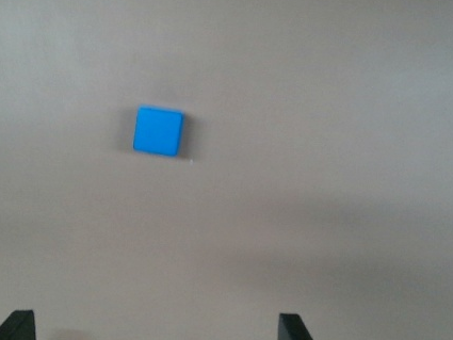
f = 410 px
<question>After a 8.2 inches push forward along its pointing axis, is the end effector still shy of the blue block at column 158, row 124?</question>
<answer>yep</answer>
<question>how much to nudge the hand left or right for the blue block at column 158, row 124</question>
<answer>0.8 inches to the left, roughly.</answer>
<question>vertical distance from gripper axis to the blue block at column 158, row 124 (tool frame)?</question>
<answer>Shift 3.1 inches up to line up.</answer>
